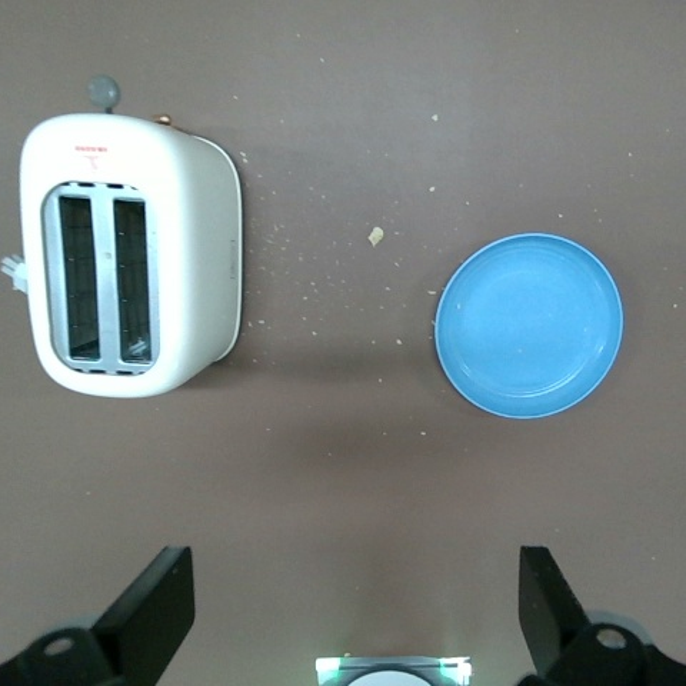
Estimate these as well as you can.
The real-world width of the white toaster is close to 0.184 meters.
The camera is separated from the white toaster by 0.443 meters.
